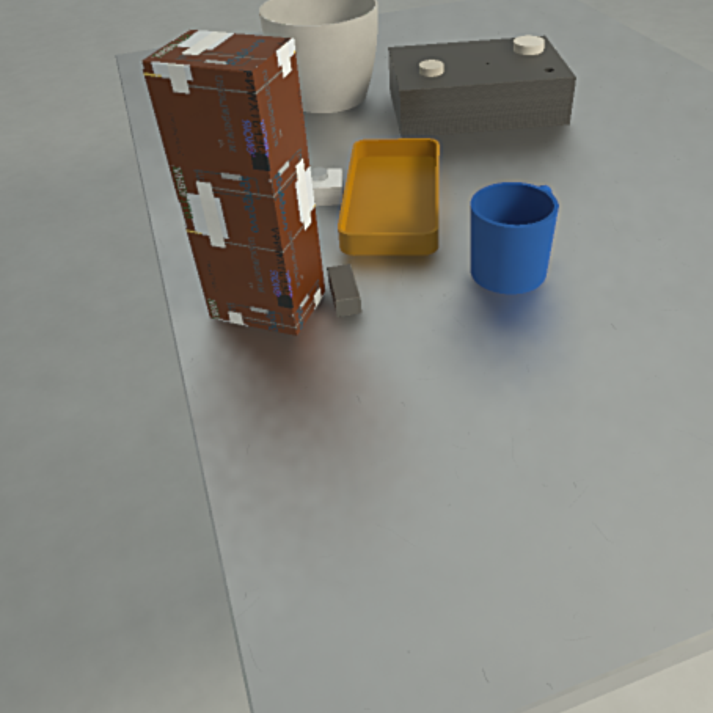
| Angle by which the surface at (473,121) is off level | 90 degrees |
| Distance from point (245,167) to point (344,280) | 159 millimetres |
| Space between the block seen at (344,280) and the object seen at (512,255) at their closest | 111 millimetres |
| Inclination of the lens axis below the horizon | 43 degrees |
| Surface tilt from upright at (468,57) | 90 degrees |
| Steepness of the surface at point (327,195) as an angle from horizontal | 88 degrees |
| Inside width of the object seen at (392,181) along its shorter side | 94 millimetres |
